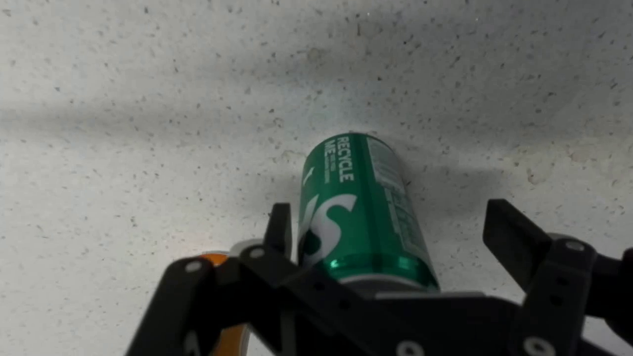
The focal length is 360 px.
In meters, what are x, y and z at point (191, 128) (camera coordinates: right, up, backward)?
(-0.069, 0.027, -0.197)

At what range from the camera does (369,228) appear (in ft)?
0.45

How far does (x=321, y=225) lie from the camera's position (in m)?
0.15

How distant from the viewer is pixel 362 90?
0.18 m

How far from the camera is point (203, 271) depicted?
4.14 inches

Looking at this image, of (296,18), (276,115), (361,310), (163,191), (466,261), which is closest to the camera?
(361,310)

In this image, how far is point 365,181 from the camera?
0.526 feet

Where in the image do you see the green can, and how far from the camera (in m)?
[358,207], 0.147 m

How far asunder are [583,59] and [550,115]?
30 mm

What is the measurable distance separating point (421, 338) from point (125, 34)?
178mm

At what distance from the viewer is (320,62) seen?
0.18 metres

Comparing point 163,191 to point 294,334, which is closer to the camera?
point 294,334

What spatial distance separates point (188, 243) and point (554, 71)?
0.777 feet

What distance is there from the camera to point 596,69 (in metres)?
0.18

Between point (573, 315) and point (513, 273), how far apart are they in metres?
0.06

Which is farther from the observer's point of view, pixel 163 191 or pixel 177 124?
pixel 163 191

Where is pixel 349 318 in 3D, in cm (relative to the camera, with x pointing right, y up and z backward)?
(0.7, -3.1, -8.1)

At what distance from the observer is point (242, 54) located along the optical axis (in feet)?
0.57
